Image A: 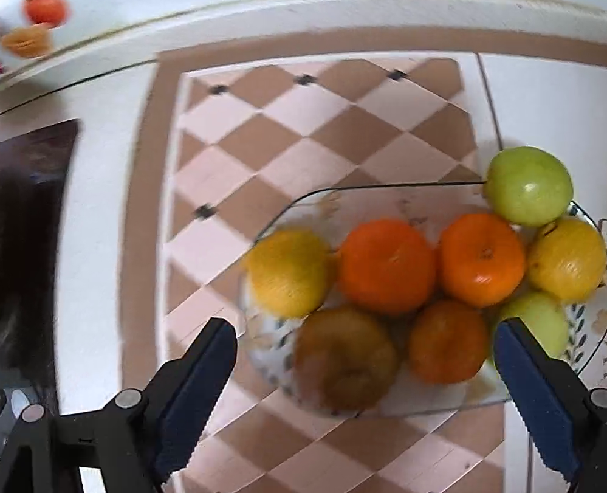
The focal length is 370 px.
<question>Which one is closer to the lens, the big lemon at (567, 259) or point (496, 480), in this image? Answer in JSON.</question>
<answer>{"value": "big lemon at (567, 259)"}</answer>
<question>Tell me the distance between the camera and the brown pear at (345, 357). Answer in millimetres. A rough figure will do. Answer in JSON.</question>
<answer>{"value_mm": 197}</answer>
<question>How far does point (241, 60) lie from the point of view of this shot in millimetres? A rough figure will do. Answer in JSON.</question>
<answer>{"value_mm": 327}</answer>
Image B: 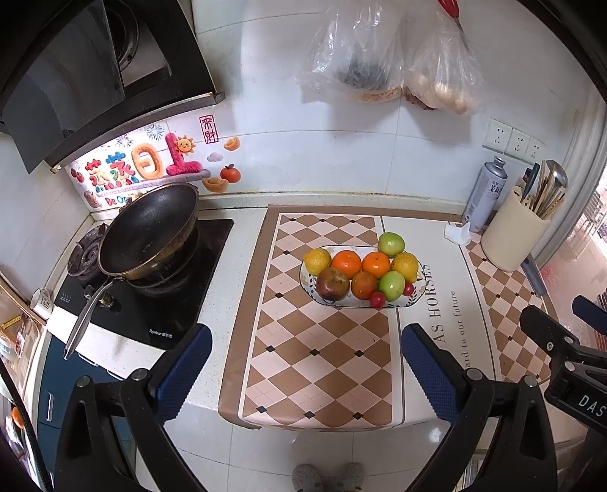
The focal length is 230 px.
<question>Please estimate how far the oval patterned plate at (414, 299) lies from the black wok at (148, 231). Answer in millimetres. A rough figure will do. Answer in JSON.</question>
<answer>{"value_mm": 690}</answer>
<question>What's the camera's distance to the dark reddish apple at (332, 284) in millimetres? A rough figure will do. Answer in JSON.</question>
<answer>{"value_mm": 426}</answer>
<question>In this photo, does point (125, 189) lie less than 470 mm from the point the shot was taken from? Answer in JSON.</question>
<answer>{"value": false}</answer>
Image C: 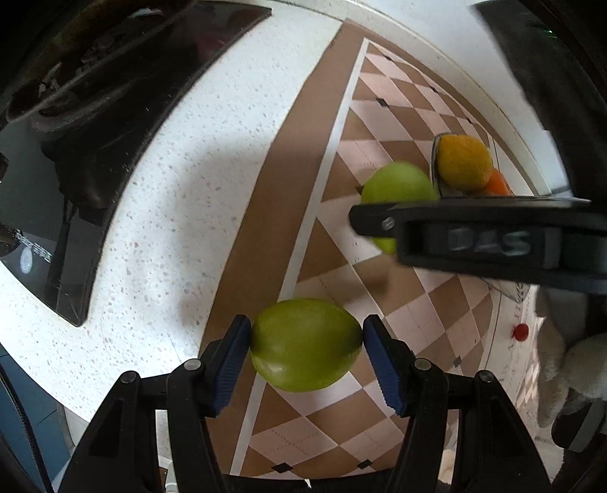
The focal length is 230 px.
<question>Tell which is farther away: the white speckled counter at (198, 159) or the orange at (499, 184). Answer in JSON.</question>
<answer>{"value": "orange"}</answer>
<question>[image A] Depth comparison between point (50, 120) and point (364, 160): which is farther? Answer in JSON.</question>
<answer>{"value": "point (50, 120)"}</answer>
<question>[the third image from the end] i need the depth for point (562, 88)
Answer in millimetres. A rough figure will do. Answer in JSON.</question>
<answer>{"value_mm": 274}</answer>
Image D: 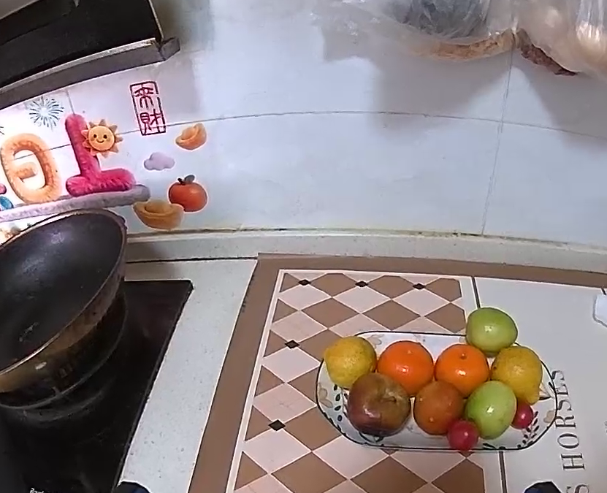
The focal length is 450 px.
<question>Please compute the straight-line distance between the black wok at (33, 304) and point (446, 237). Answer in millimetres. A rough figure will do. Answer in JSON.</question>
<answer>{"value_mm": 623}</answer>
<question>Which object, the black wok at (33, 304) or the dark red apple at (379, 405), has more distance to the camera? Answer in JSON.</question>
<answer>{"value": "black wok"}</answer>
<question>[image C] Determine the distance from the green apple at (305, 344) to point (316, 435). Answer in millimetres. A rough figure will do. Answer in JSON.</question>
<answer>{"value_mm": 124}</answer>
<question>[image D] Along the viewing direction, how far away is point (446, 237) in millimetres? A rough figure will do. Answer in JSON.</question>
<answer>{"value_mm": 649}</answer>
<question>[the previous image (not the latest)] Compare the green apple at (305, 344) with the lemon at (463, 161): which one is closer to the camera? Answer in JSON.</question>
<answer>{"value": "green apple"}</answer>
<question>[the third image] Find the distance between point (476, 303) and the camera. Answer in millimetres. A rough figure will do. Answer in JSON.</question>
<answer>{"value_mm": 217}</answer>
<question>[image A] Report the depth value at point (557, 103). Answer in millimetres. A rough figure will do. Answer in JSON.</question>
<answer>{"value_mm": 272}</answer>
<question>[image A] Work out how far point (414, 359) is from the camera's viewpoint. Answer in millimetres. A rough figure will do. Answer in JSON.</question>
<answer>{"value_mm": 207}</answer>
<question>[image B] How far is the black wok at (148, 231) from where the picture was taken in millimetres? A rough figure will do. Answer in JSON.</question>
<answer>{"value_mm": 542}</answer>
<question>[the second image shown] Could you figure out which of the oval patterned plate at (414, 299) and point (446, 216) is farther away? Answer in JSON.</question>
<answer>{"value": "point (446, 216)"}</answer>
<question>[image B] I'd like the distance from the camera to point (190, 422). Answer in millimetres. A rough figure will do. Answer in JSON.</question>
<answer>{"value_mm": 883}</answer>
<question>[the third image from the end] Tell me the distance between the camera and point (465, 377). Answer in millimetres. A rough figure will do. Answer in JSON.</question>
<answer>{"value_mm": 65}</answer>
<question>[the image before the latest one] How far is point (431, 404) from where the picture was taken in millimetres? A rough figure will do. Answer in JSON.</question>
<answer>{"value_mm": 50}</answer>
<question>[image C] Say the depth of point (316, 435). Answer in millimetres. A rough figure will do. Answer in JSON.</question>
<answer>{"value_mm": 149}</answer>
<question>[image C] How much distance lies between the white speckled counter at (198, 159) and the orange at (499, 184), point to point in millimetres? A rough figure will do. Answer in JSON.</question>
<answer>{"value_mm": 275}</answer>
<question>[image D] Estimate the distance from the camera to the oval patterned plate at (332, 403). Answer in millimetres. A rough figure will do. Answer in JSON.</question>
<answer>{"value_mm": 461}</answer>
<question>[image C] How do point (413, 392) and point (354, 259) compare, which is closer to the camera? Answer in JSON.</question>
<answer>{"value": "point (413, 392)"}</answer>
